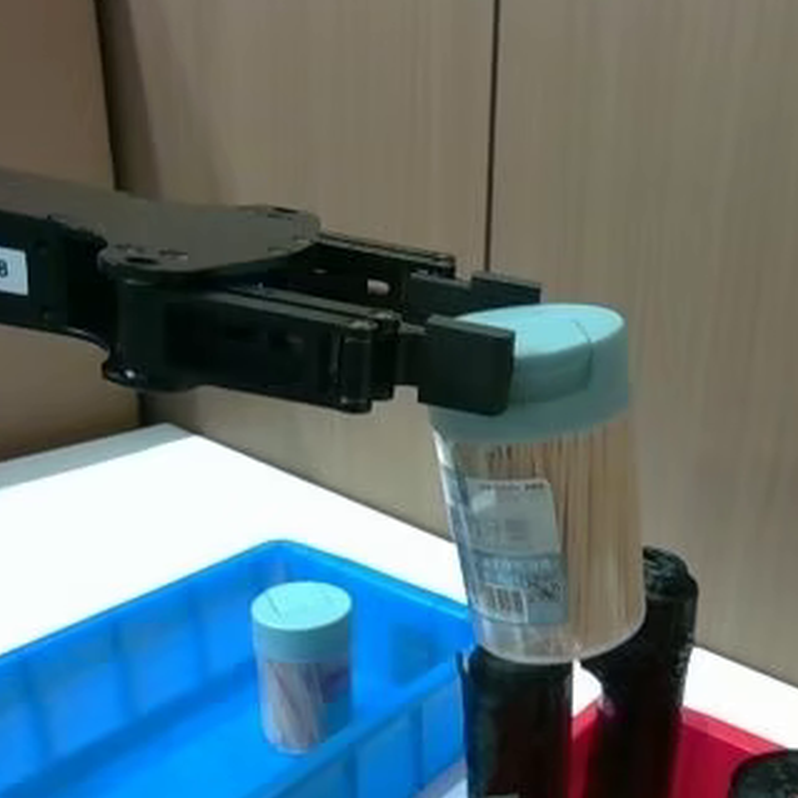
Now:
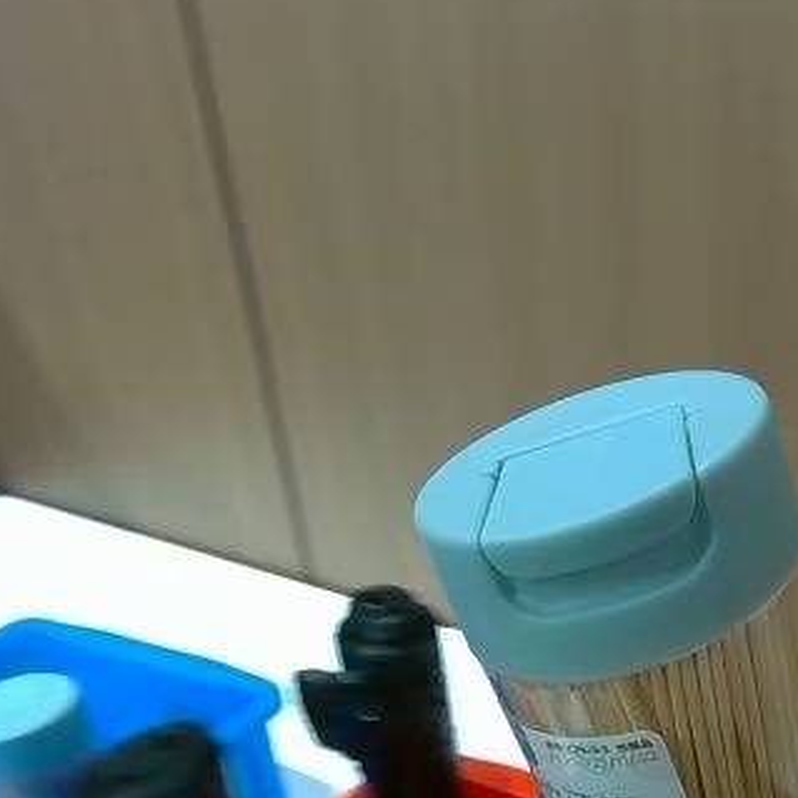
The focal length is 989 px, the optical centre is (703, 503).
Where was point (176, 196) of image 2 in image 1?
[440, 206]
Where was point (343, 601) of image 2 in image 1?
hidden
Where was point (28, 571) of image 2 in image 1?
[228, 505]
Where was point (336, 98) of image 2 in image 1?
[609, 151]
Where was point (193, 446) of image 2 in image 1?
[396, 418]
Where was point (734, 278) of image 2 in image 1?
out of view
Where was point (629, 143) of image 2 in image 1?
out of view
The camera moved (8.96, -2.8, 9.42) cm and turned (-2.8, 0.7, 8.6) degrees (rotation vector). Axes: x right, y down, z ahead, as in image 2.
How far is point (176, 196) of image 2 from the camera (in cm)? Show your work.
Same point in image 1: (440, 206)
Lens distortion: small
Without the rotation = (440, 206) rotated by (2.8, -0.7, -8.6) degrees = (377, 196)
Shift in x = 377 − 176 = 201 px
Pixels from centre = 377 − 703 = -326 px
Depth = (focal length × move right − pixels from centre × move ahead) ÷ shift = (989 × 8.96 − (-326) × 9.42) ÷ 201 = (8861.44 − (-3070.92)) ÷ 201 = 11932.36 ÷ 201 = 59.4 cm
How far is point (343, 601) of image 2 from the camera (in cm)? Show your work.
Same point in image 1: hidden, so can't triangulate
Estimated depth ≈ 66.9 cm
